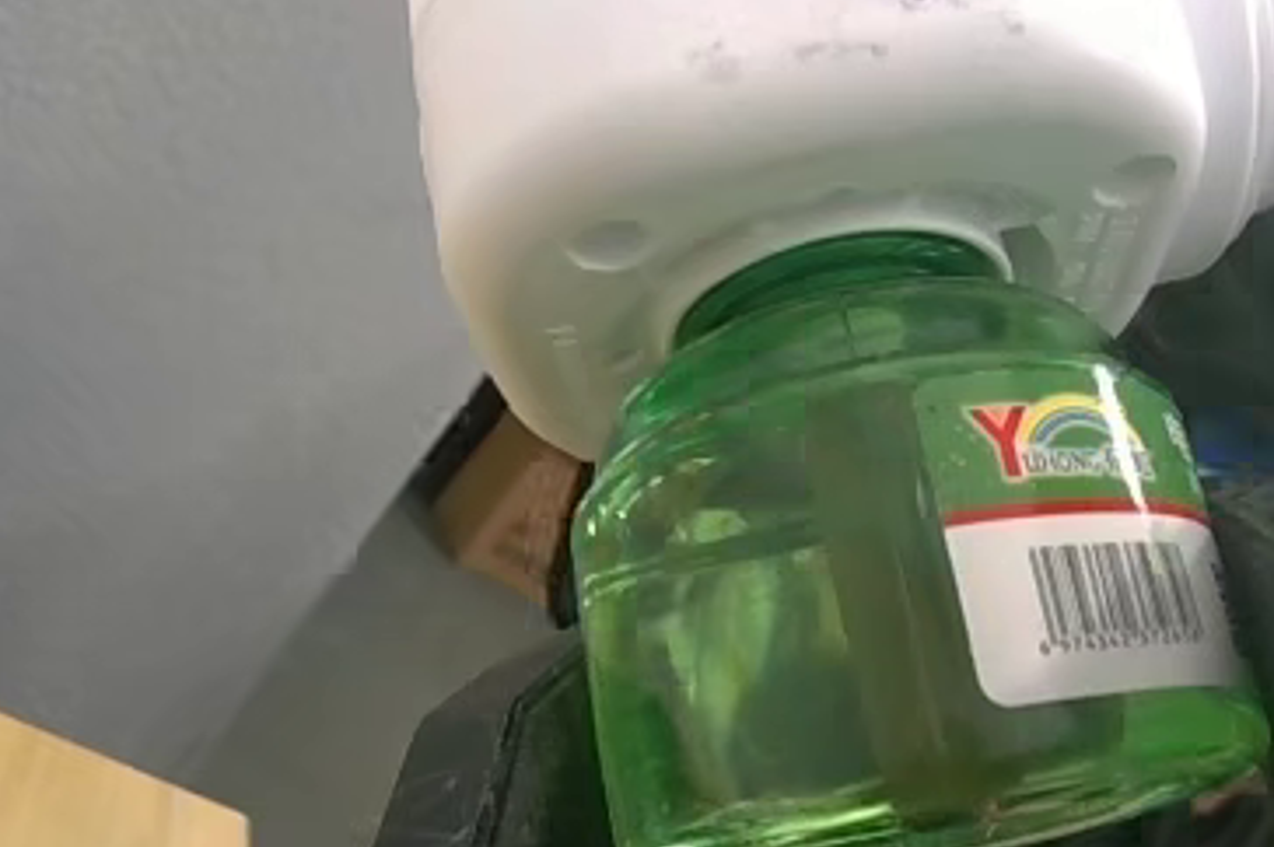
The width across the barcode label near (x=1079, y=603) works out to 10 millimeters.
